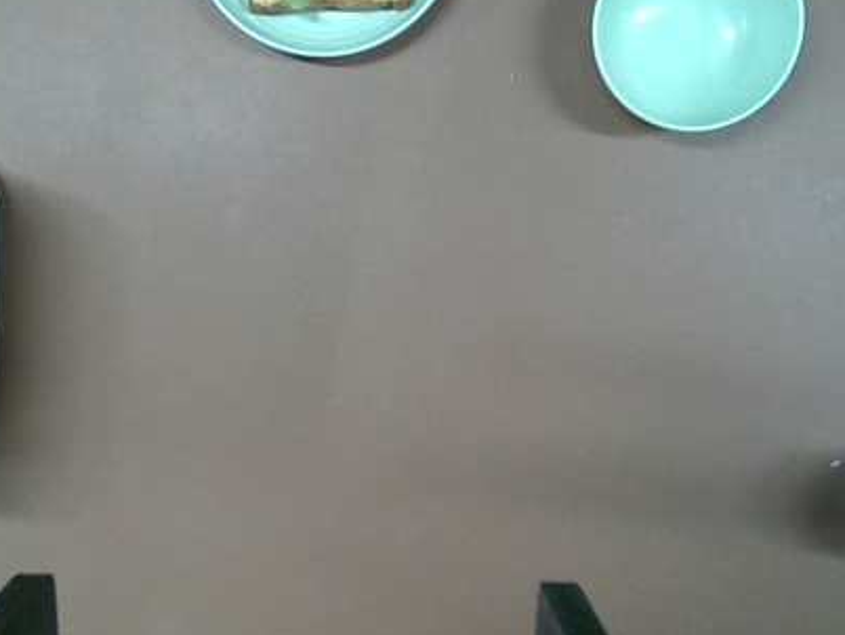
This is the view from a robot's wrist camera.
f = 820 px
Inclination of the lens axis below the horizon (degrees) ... 82
